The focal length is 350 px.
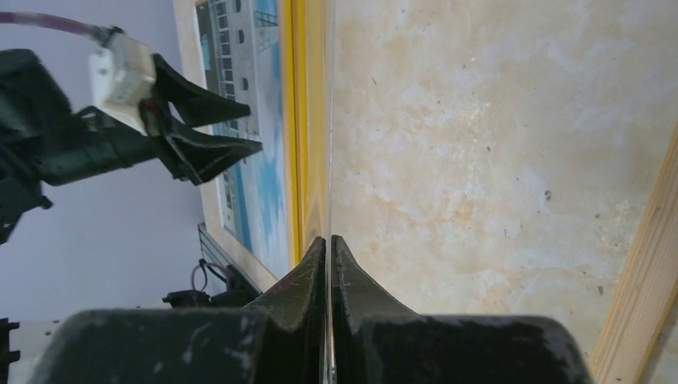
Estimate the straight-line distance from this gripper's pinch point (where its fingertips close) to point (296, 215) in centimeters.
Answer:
28.2

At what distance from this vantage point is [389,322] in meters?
0.033

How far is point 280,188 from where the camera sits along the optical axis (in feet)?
1.505

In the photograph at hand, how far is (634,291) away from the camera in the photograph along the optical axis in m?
0.171

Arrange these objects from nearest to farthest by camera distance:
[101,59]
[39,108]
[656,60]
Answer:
[656,60] < [101,59] < [39,108]

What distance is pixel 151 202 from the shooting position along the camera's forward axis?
79.7cm

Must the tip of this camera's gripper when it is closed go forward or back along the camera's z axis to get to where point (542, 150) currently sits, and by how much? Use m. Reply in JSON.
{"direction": "forward", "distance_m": 0.043}

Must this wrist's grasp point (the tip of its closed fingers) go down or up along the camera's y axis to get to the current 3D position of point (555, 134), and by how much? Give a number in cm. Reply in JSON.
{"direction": "up", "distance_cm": 5.3}

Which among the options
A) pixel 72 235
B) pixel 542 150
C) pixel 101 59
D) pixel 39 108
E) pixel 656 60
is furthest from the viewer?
pixel 72 235

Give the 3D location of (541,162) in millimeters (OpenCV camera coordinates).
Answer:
(114, -18, 194)

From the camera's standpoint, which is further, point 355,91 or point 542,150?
point 355,91

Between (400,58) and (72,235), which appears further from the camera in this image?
(72,235)

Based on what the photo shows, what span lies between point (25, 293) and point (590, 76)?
968 millimetres

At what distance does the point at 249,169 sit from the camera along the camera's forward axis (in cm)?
52.2

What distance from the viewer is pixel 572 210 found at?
7.32 inches

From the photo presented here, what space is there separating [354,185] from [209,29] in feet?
1.251

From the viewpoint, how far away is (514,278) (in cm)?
22.2

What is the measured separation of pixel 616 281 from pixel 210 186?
69.4 centimetres

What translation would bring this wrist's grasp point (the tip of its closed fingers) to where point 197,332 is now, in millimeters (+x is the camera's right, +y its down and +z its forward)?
(-9, -8, -117)

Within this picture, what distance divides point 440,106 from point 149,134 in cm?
24.7

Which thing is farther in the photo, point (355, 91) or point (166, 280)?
point (166, 280)

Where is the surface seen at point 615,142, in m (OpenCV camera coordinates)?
(0.133, -0.025, 0.165)

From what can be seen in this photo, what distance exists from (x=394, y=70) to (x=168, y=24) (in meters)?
0.648

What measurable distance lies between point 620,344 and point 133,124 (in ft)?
1.215

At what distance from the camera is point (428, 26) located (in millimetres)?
233

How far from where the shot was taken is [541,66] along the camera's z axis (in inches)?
7.21

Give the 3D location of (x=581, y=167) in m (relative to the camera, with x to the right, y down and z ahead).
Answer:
(0.126, -0.014, 0.178)
